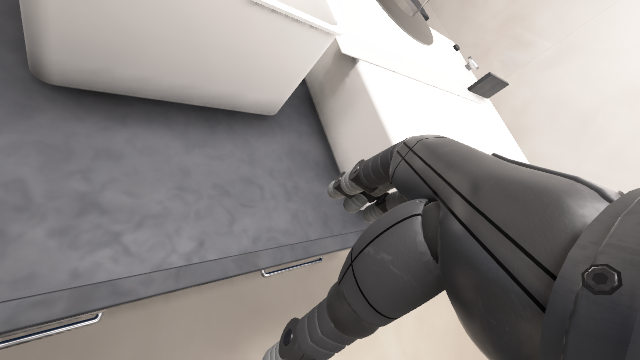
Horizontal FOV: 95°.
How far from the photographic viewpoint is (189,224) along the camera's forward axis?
0.33 meters

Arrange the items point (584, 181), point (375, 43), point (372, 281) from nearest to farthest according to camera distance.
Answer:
point (584, 181) → point (372, 281) → point (375, 43)

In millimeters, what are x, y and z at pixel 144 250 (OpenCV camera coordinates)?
(-174, 70, 291)

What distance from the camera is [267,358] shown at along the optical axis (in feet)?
0.37

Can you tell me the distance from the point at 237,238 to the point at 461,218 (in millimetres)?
325

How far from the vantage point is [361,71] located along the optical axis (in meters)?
0.47

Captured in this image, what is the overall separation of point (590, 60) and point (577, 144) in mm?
550

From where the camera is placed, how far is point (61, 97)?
31.2cm

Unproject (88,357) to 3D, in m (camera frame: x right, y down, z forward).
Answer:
(-0.622, 0.477, 0.788)

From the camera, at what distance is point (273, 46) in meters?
0.35

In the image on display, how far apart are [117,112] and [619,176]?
2590 mm

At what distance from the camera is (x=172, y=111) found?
15.04 inches

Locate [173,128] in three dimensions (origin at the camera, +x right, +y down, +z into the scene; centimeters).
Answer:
(-18.6, -6.5, 37.2)

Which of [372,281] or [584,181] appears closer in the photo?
[584,181]

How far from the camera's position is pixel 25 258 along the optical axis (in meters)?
0.24

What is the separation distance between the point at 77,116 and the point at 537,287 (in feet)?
1.33

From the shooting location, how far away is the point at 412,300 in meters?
0.08

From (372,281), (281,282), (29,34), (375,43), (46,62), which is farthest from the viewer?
(281,282)

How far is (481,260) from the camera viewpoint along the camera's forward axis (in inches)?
2.18

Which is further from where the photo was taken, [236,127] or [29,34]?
[236,127]

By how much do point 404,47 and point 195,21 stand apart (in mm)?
485

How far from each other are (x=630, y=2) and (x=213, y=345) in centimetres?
289.2
